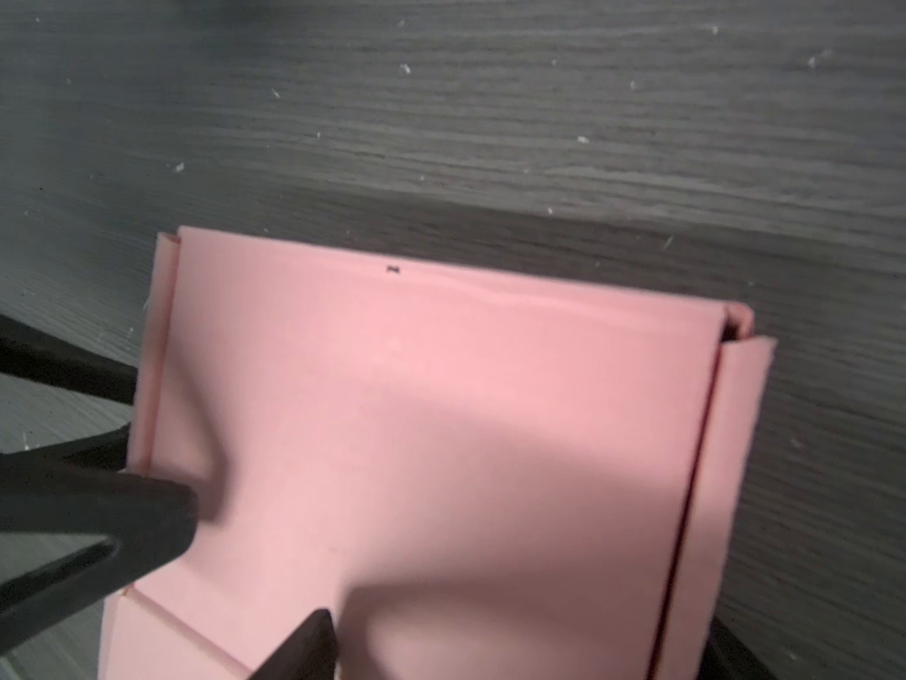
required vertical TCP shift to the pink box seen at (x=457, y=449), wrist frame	1.5 inches up.
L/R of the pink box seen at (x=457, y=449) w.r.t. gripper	Left.
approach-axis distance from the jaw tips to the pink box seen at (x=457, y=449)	0.3 inches.
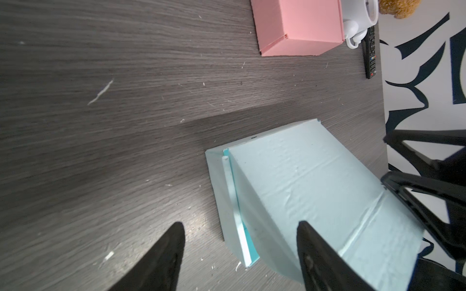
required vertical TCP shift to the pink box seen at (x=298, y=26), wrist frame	4.4 inches up.
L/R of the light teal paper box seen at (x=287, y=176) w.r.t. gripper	Right.
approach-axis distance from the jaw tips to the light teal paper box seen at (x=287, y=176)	1.8 inches.
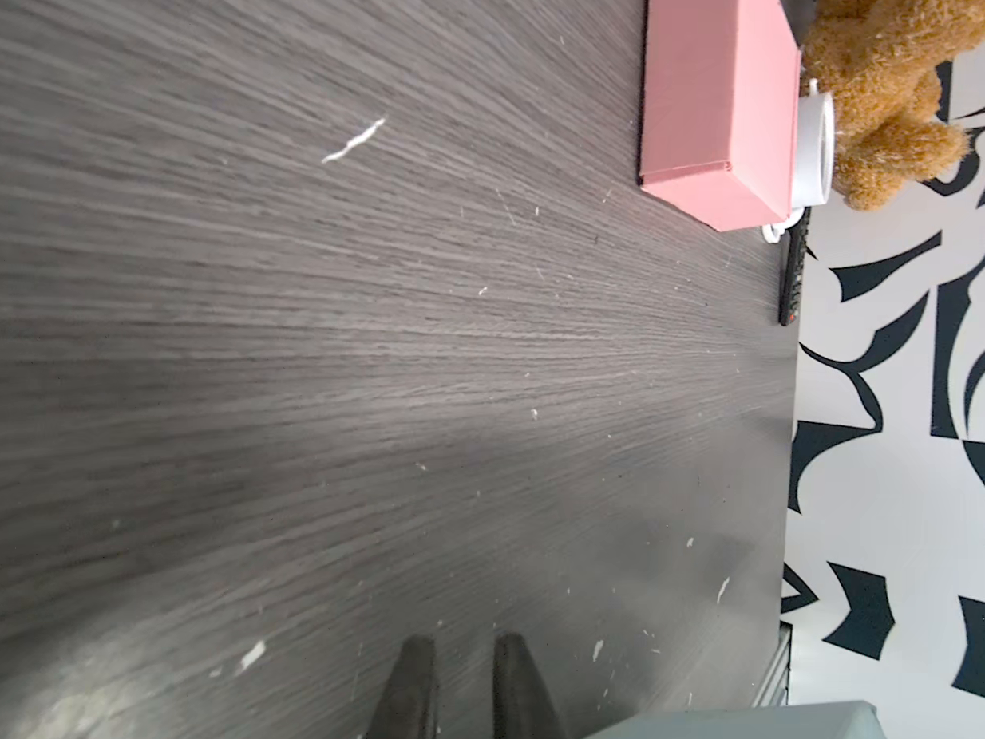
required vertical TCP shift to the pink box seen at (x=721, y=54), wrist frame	3.8 inches up.
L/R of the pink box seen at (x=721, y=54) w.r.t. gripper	Right.
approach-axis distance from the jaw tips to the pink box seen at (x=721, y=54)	8.2 inches.
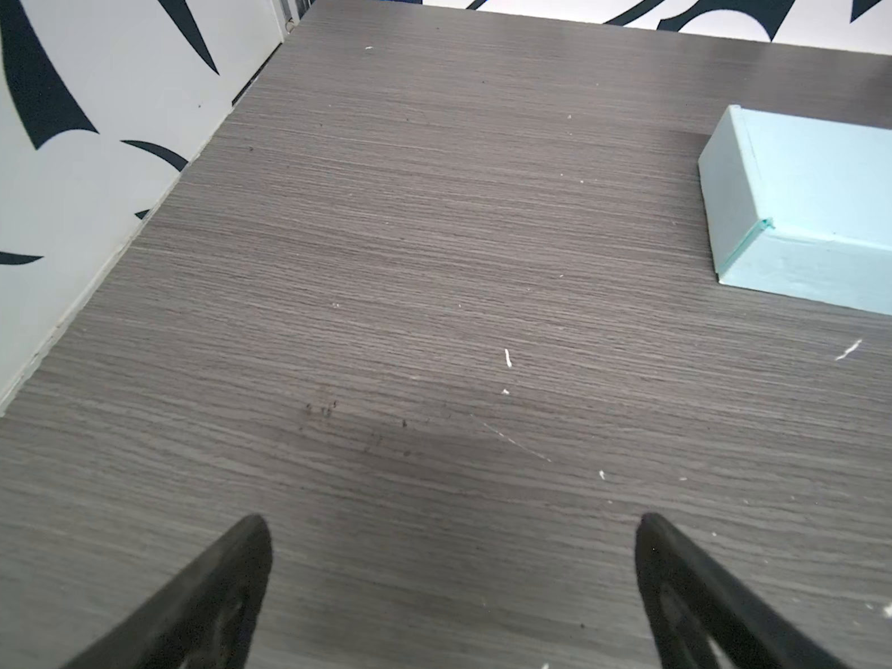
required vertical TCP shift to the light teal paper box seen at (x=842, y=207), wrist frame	1.9 inches up.
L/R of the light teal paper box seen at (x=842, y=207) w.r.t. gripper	Right.
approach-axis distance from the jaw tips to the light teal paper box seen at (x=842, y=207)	5.7 inches.
